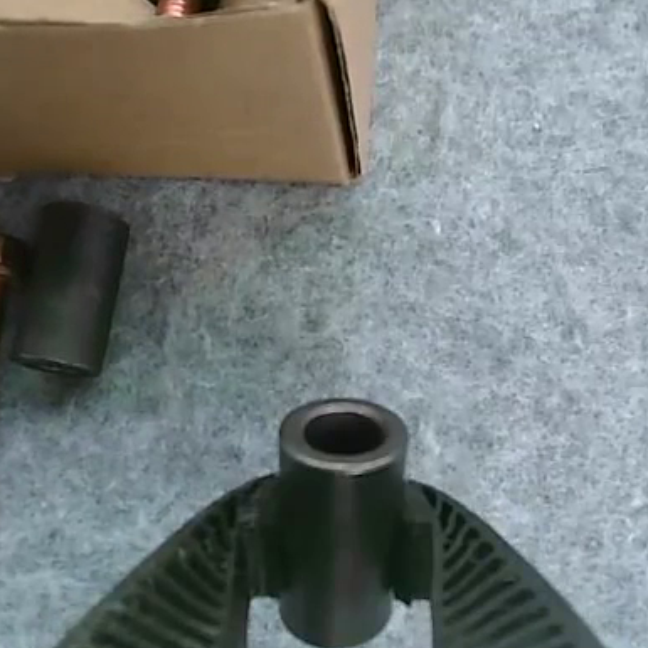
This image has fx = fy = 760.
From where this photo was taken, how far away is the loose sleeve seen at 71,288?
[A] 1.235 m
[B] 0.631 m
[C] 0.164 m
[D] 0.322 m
C
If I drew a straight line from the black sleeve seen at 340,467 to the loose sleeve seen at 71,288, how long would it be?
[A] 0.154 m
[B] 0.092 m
B
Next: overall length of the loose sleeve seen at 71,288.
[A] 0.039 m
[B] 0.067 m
A
